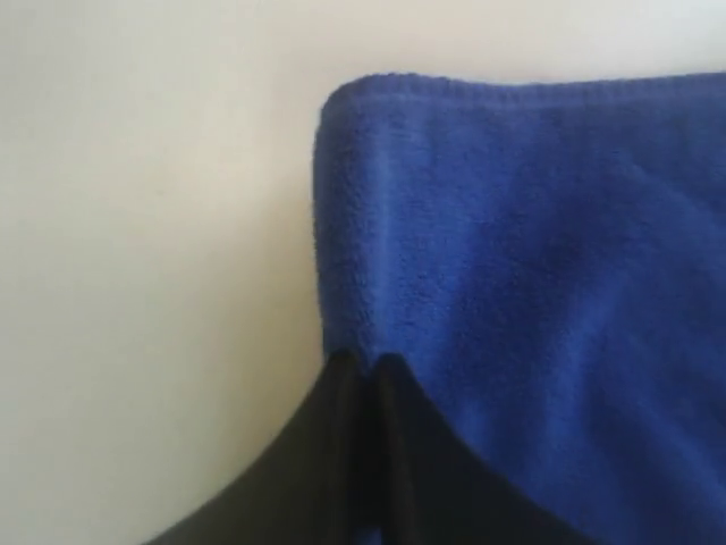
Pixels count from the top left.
From the look of it, pixel (x=243, y=273) is 6.2 inches from the camera.
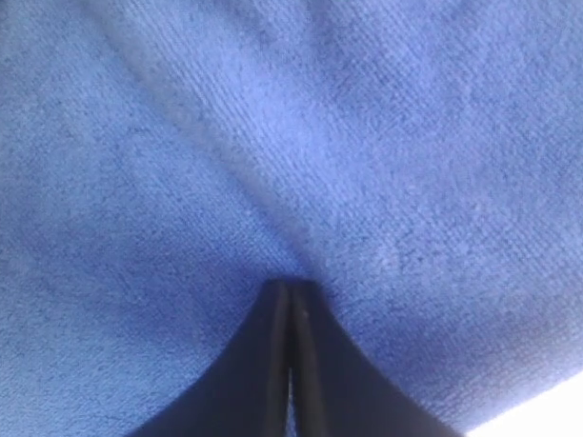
From the look of it, pixel (x=137, y=19) is 3.8 inches from the camera.
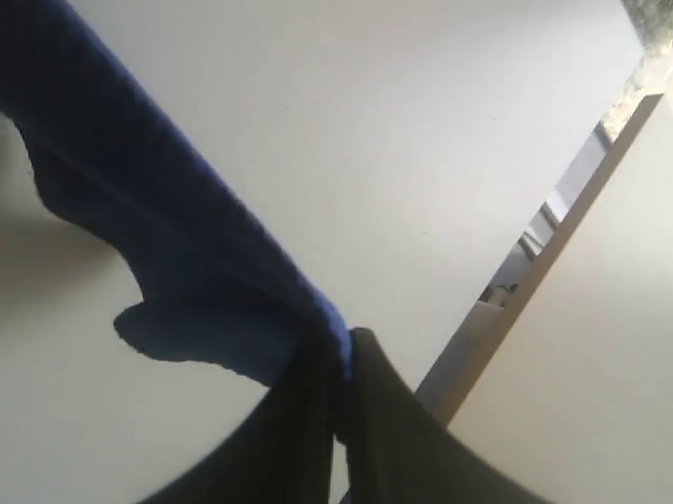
From the look of it, pixel (x=223, y=405) is 15.1 inches from the camera.
